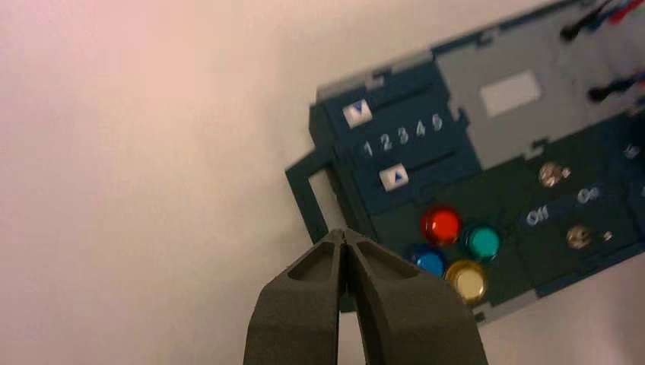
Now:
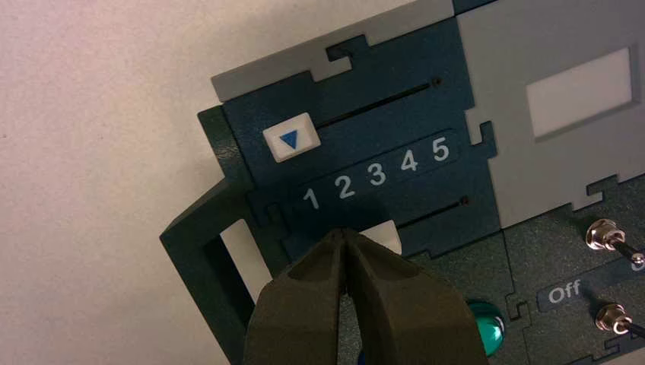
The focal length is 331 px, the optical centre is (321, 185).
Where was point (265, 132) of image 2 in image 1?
[344, 109]
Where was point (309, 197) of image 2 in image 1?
[367, 147]
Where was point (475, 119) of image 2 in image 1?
[454, 106]
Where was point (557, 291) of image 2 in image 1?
[533, 214]
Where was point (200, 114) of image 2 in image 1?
[310, 107]
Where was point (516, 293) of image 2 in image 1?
[504, 216]
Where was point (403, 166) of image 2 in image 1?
[417, 131]
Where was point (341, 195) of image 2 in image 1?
[384, 146]
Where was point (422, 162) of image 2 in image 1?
[427, 128]
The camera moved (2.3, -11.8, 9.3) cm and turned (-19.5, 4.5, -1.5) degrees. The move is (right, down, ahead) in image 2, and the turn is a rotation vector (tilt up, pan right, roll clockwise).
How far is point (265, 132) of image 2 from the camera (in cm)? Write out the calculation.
Same point in image 1: (344, 109)
Lens distortion: small
With the camera's turn undone = (344, 109) rotated by (19.5, -4.5, 1.5) degrees = (323, -24)
Parallax in y = -24 - 132 = -156 px
Pixels from centre = -24 - 185 = -209 px
Depth = (focal length · move down - pixels from centre · move ahead) / parallax = (331 · (-11.8) - (-209) · 9.3) / (-156) = (-3905.8 - (-1943.7)) / (-156) = -1962.1 / (-156) = 12.6 cm
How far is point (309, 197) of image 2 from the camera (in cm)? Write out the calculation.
Same point in image 1: (367, 147)
Lens distortion: small
With the camera's turn undone = (367, 147) rotated by (19.5, -4.5, 1.5) degrees = (347, 25)
Parallax in y = 25 - 197 = -172 px
Pixels from centre = 25 - 185 = -160 px
Depth = (focal length · move down - pixels from centre · move ahead) / parallax = (331 · (-11.8) - (-160) · 9.3) / (-172) = (-3905.8 - (-1488)) / (-172) = -2417.8 / (-172) = 14.1 cm
